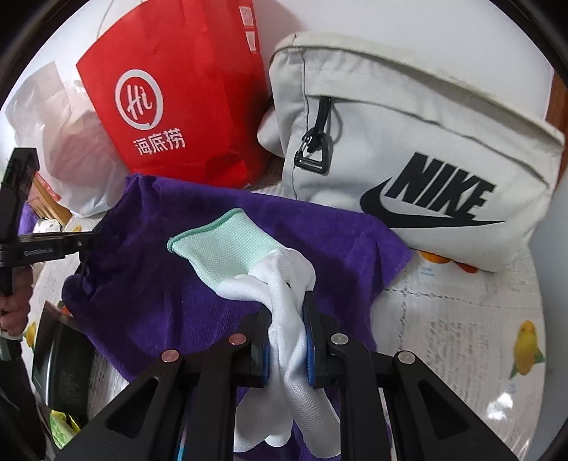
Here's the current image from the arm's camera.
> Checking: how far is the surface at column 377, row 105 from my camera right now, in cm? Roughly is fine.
approximately 13 cm
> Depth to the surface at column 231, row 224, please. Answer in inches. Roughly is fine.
approximately 6 in
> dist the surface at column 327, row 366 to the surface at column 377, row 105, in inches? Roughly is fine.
approximately 6 in
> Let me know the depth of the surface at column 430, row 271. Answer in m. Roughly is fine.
approximately 0.18 m
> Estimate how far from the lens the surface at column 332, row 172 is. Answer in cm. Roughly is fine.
approximately 17 cm
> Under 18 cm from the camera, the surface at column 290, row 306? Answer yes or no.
yes
